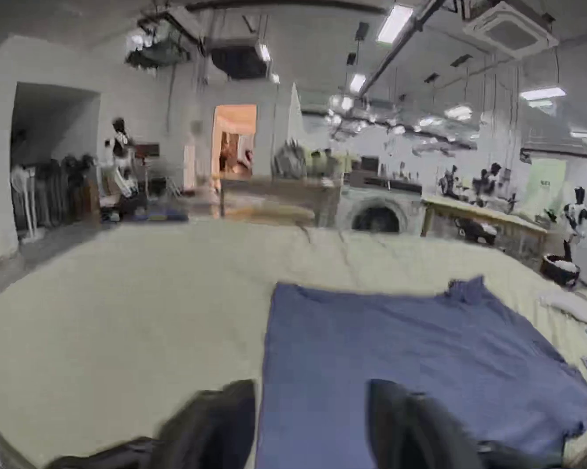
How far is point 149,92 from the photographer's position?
4871 mm

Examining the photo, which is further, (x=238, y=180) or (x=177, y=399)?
(x=238, y=180)

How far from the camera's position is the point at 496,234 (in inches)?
147.10

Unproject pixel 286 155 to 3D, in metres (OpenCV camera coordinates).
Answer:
(-0.058, -0.606, 1.884)

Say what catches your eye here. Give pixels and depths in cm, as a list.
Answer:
- shirt (387, 368): 35.2 cm

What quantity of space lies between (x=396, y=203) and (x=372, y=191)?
200 millimetres

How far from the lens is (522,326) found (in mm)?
453

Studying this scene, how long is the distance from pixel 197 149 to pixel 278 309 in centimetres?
695.4

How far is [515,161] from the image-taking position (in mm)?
5001

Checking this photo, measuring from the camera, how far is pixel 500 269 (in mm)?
857

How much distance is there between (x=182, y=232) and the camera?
92.2cm

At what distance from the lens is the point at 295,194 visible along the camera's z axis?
1827 mm

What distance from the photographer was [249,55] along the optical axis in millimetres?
4677

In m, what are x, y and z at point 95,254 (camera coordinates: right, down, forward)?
(-0.645, 0.039, 0.658)

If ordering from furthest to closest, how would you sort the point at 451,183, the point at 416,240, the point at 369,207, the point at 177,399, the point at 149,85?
the point at 451,183
the point at 149,85
the point at 369,207
the point at 416,240
the point at 177,399

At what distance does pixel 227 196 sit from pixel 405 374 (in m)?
1.87

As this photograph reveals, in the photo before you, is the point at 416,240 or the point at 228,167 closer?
the point at 416,240

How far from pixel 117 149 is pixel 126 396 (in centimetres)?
397.1
